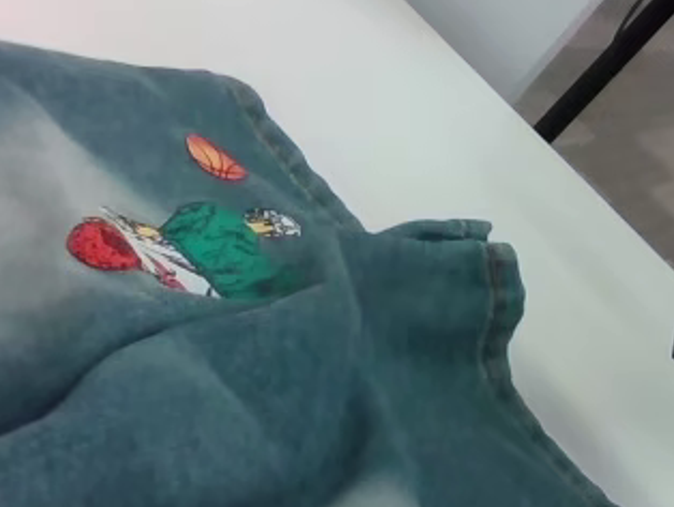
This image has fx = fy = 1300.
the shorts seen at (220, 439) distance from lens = 36.0 cm
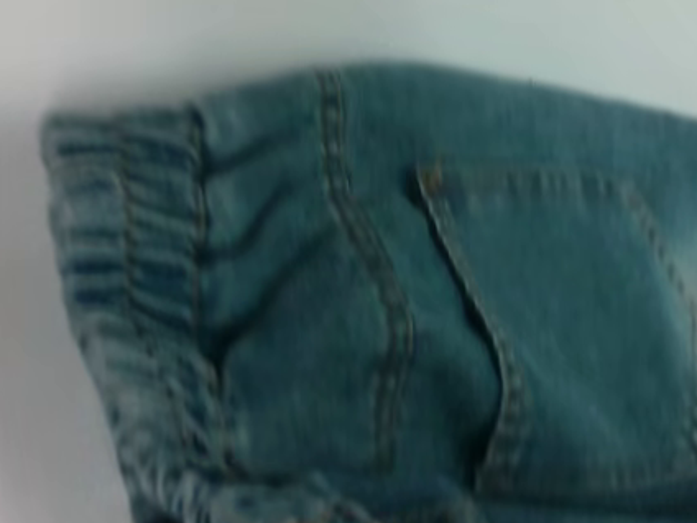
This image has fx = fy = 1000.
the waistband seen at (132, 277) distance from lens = 27.9 cm
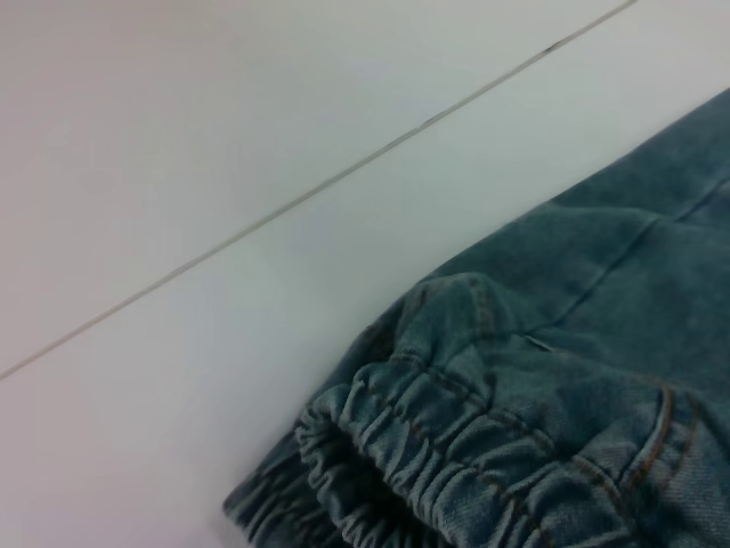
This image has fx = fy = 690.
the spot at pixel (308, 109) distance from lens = 44.2 cm
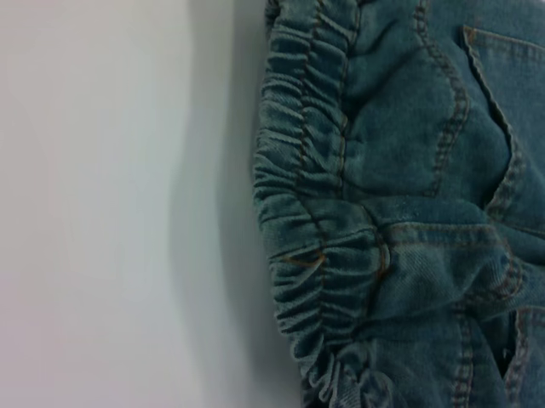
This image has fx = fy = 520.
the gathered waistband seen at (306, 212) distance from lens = 22.0 cm
